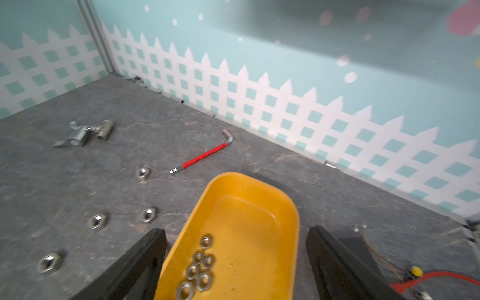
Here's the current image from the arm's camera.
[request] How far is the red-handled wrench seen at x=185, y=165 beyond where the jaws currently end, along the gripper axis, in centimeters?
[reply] approximately 27.3 cm
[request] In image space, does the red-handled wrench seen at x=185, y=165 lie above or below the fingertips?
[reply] above
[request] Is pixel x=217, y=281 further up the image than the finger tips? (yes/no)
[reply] no
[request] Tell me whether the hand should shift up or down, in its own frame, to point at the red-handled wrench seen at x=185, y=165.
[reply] down
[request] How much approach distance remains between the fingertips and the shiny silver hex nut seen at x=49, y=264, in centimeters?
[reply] approximately 9.1 cm
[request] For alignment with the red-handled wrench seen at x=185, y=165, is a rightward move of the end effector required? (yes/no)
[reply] no
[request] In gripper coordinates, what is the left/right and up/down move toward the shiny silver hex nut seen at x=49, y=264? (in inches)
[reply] 11.4 in left; 7.0 in down
